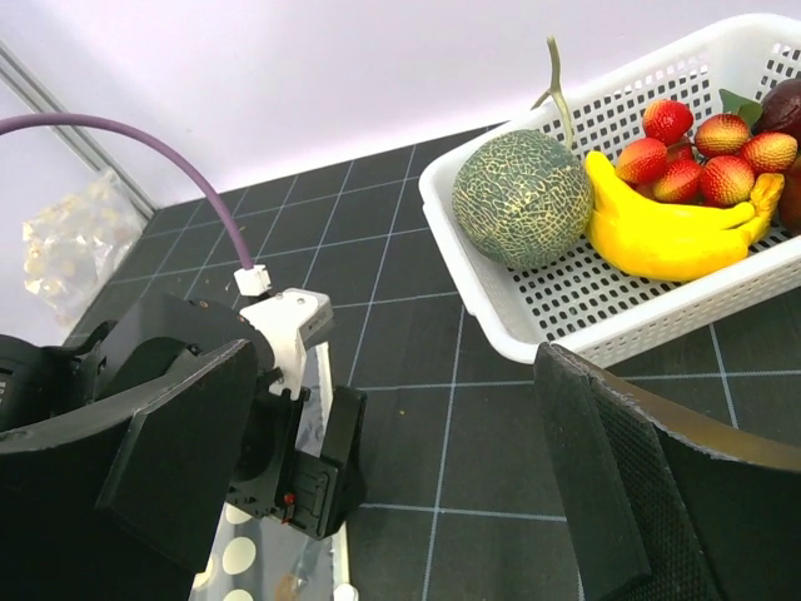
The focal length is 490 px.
In reality, the food seen at x=668, y=119 is 38 millimeters wide.
The distance from the camera to the food seen at x=668, y=119 comes out to 396 millimeters.
